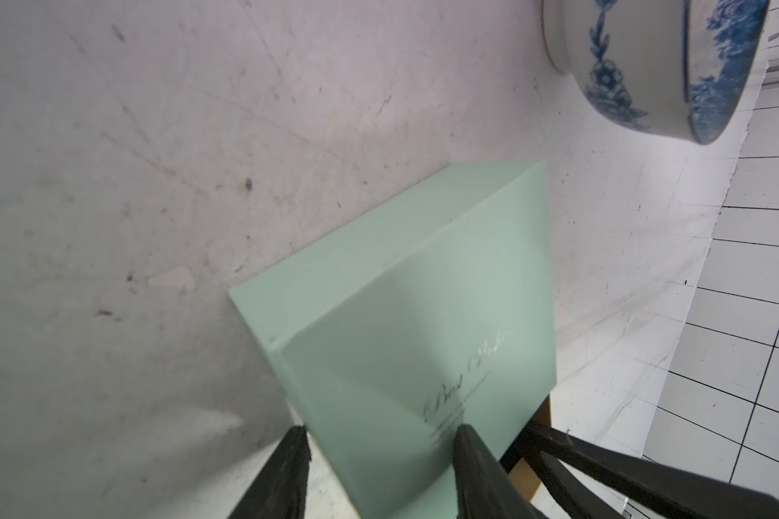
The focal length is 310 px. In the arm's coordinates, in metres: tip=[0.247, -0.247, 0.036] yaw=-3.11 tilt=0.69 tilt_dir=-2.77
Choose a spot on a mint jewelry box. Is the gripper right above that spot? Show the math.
Mint jewelry box: at (394, 319)
Spot straight below the gripper: (365, 436)
Error right in the image ≈ -0.004 m
Error up in the image ≈ 0.043 m
Image right, in the arm's axes = (cos(yaw), sin(yaw)) = (cos(-3.11), sin(-3.11)) = (-1.000, -0.032)
Image up, in the arm's axes = (-sin(yaw), cos(yaw)) = (0.032, -1.000)
Move = error right × image right + error up × image up = -0.004 × (-1.000, -0.032) + 0.043 × (0.032, -1.000) = (0.005, -0.043) m
Target = tip + move = (0.247, -0.247) + (0.005, -0.043) = (0.252, -0.290) m
Distance to move = √(0.005² + (-0.043)²) = 0.043 m
Lined up (within 0.02 m)? 0.043 ≥ 0.02, so no
